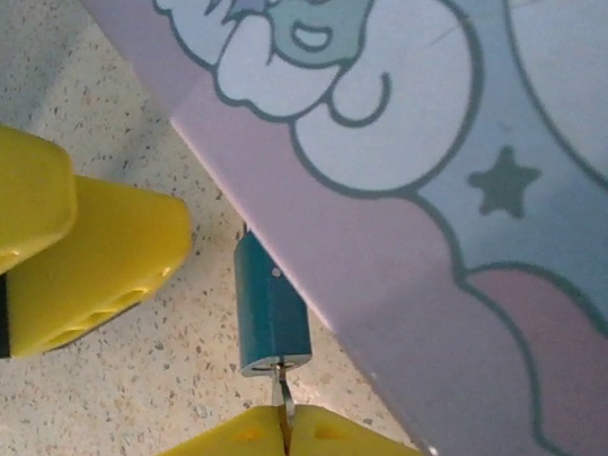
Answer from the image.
the surface at (146, 360) distance to camera (centimeters)	18.5
measured distance the surface at (70, 137) to the surface at (146, 360) (centimeters)	11.9
the surface at (42, 393) distance to camera (centimeters)	22.6
the surface at (87, 21) to the surface at (294, 426) straight line (centimeters)	23.5
Euclidean the surface at (330, 417)–the surface at (569, 372) (centimeters)	4.7
the surface at (294, 426) depth value (centimeters)	8.1
